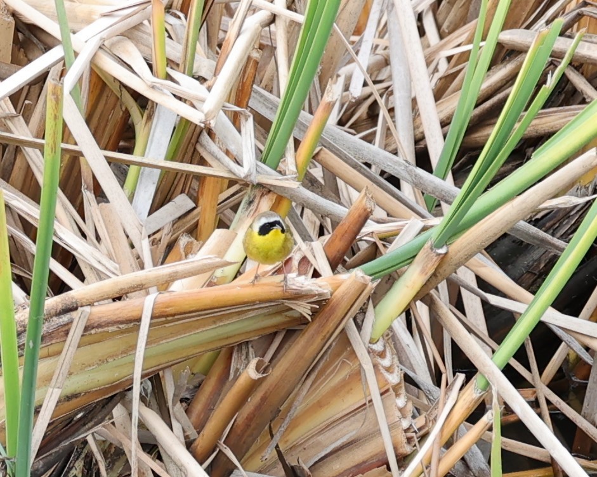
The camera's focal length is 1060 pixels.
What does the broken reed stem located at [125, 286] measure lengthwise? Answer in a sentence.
A ruler laid along the broken reed stem located at [125, 286] would read about 208 mm.
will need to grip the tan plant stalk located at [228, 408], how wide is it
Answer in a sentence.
The tan plant stalk located at [228, 408] is roughly 20 mm across.
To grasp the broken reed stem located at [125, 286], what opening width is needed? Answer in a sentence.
Side to side, the width of the broken reed stem located at [125, 286] is about 15 mm.
